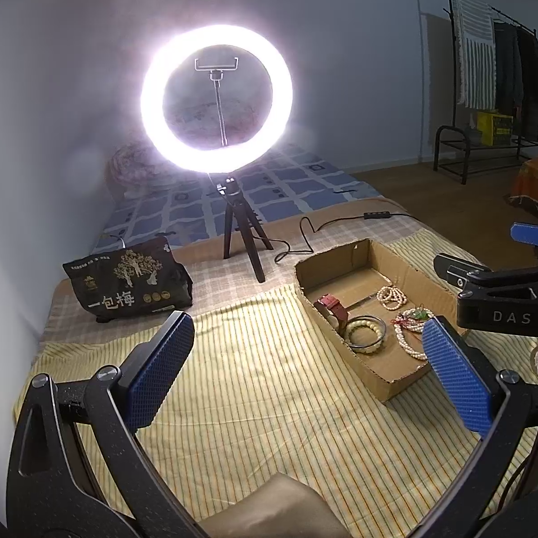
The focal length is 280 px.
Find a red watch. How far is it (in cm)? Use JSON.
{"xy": [328, 305], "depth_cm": 37.7}
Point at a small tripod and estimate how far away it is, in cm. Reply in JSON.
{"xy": [238, 207], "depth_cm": 51.5}
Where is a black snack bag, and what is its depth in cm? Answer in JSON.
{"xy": [138, 280], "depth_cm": 43.0}
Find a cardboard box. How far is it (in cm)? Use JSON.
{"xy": [350, 272], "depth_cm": 51.8}
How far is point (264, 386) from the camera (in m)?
0.333
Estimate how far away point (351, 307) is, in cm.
44.2
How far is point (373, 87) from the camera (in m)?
1.781
